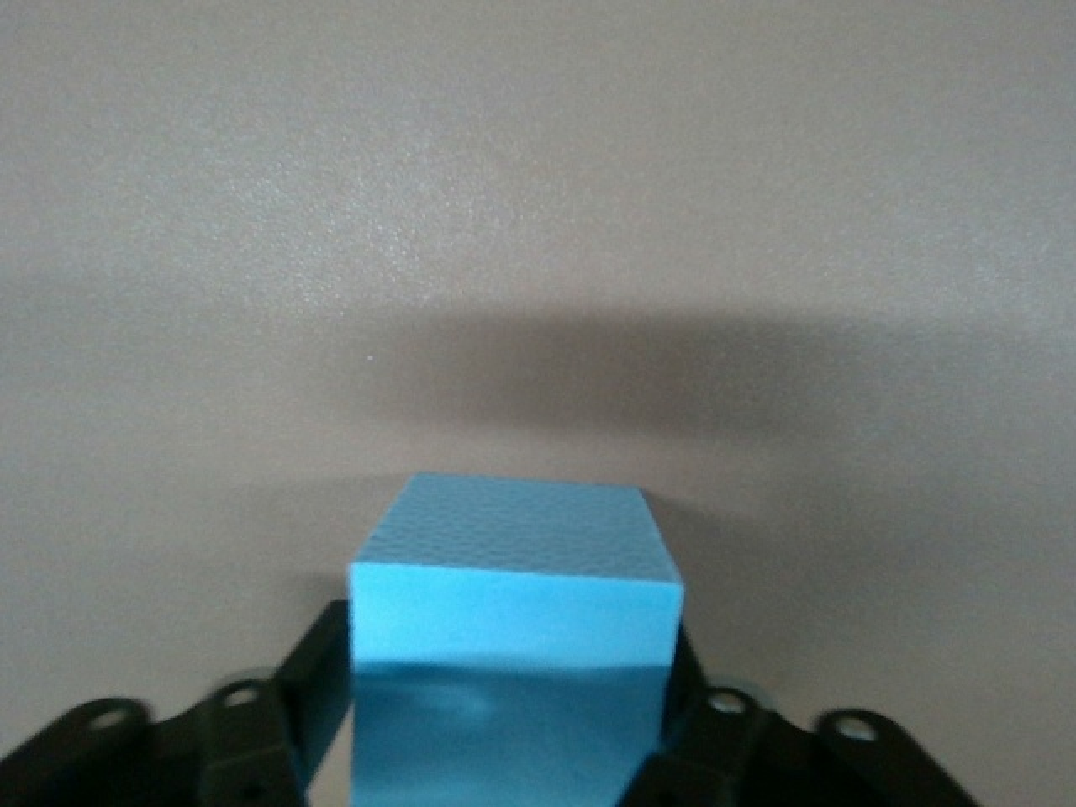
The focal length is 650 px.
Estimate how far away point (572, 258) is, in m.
0.161
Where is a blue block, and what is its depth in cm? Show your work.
Position in the image: (516, 604)
Edge pixels: (352, 640), (675, 640)
Apparent size = 675 - 352 = 323 px
Real size ≈ 5.8 cm
Distance from the camera = focal length · real size / apparent size = 650 · 5.8 / 323 = 11.7 cm
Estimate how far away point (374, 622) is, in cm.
11.4
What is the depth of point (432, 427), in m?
0.167
